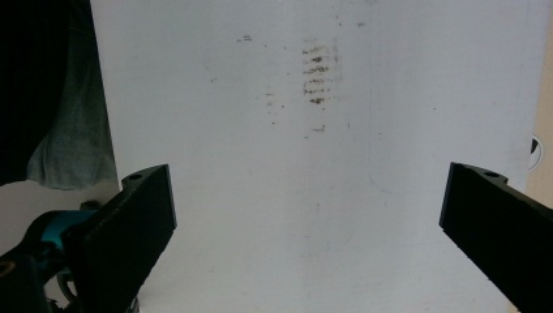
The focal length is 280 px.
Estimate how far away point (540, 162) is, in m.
0.378
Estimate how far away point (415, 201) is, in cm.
35.7
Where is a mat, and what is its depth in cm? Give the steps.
Location: (364, 196)
Opposite edges: (116, 156), (528, 156)
Apparent size = 528 − 116 = 412 px
Physical size ≈ 50.4 cm
Distance = focal length × physical size / apparent size = 280 × 50.4 / 412 = 34.3 cm
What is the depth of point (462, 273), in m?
0.383
